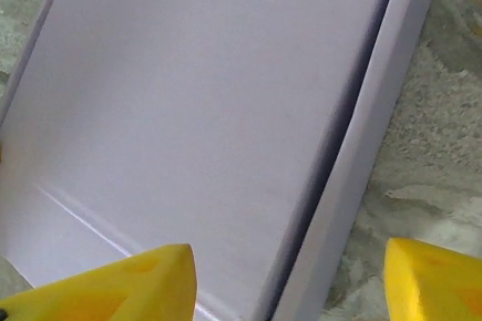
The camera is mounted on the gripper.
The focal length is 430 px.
For the fingertips to be even with the paper box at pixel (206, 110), the arm must advance 88 millimeters.
I need to move sideways to line up with the paper box, and the move is 32 millimeters left.
